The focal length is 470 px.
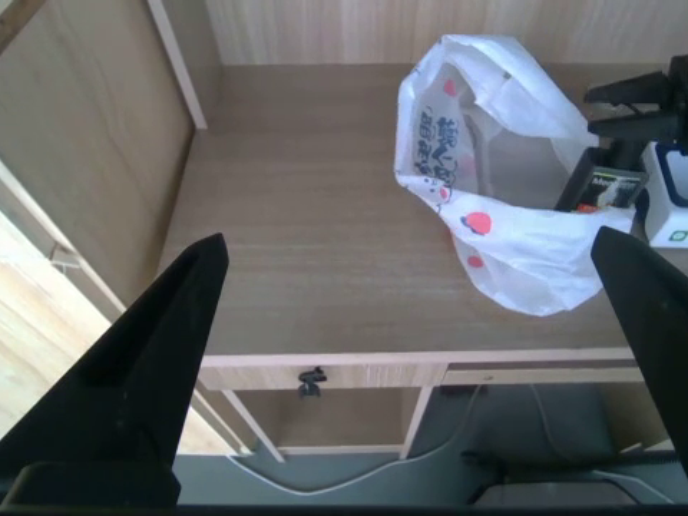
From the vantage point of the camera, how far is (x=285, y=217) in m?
0.57

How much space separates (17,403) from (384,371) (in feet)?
2.11

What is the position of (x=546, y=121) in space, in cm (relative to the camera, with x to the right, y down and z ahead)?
(23.6, -15.9, 54.7)

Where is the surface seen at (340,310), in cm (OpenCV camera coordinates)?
(-0.4, 5.6, 49.9)

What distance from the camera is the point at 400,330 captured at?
484mm

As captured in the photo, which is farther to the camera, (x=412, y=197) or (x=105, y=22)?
(x=412, y=197)

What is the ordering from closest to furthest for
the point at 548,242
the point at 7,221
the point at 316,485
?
the point at 7,221 < the point at 548,242 < the point at 316,485

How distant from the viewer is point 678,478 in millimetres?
1048

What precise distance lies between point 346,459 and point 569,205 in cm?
81.6

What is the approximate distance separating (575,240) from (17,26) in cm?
48.3

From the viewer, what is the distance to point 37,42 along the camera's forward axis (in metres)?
0.37

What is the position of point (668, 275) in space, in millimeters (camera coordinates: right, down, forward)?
(70, 4, 100)

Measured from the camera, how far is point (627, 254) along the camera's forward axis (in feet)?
0.37

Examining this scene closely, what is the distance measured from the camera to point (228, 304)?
50.5 centimetres

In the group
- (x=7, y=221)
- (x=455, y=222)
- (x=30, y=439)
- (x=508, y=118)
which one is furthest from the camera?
(x=508, y=118)

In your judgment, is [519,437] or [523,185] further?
[519,437]

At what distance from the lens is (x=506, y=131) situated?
2.074 ft

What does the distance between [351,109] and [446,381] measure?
397 millimetres

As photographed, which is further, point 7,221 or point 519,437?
point 519,437

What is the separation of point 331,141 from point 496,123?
22.2 centimetres

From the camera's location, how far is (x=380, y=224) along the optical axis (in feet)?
1.85

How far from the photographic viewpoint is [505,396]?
1165 millimetres

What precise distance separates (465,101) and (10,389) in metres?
0.78
